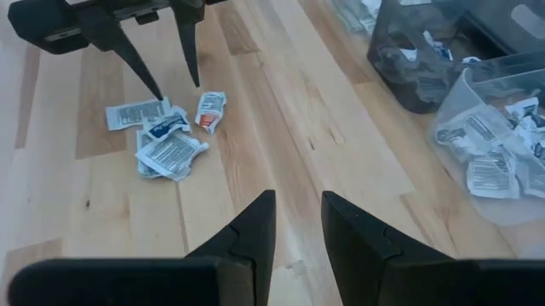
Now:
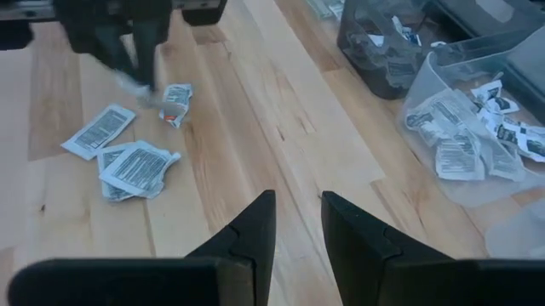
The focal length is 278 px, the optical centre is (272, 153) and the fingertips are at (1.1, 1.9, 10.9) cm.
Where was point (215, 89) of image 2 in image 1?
[248, 98]
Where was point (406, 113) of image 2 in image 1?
[437, 128]
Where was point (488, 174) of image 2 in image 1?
[523, 193]
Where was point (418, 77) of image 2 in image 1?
[452, 92]
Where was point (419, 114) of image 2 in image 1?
[450, 129]
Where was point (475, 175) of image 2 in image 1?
[509, 193]
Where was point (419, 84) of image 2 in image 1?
[452, 99]
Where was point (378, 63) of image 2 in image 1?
[409, 77]
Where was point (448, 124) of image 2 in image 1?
[481, 140]
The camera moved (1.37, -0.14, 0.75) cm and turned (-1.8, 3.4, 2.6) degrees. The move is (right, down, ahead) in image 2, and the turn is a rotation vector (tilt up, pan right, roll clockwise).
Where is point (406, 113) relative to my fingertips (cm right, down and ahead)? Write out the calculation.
In image 1: (437, 128)
Lens distortion: small
With the camera's turn undone = (437, 128) rotated by (1.8, -3.4, -2.6) degrees = (415, 113)
Disparity in x = 415 - 406 = 9 px, too small to triangulate
Depth by eye ≈ 29.4 cm
Right of the camera ≈ 14.4 cm
Down from the camera ≈ -4.3 cm
From the fingertips = (right, down, depth) - fingertips = (14.4, -4.3, 29.4) - (1.1, 1.9, 10.9) = (13.3, -6.2, 18.5) cm
Between the fingers? no
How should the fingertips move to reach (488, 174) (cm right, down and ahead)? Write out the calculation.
In image 1: (523, 193)
Lens distortion: small
With the camera's turn undone = (523, 193) rotated by (1.8, -3.4, -2.6) degrees = (495, 172)
Disparity in x = 495 - 488 = 7 px, too small to triangulate
Depth by eye ≈ 27.6 cm
Right of the camera ≈ 21.8 cm
Down from the camera ≈ 2.1 cm
From the fingertips = (right, down, depth) - fingertips = (21.8, 2.1, 27.6) - (1.1, 1.9, 10.9) = (20.7, 0.2, 16.7) cm
Between the fingers? no
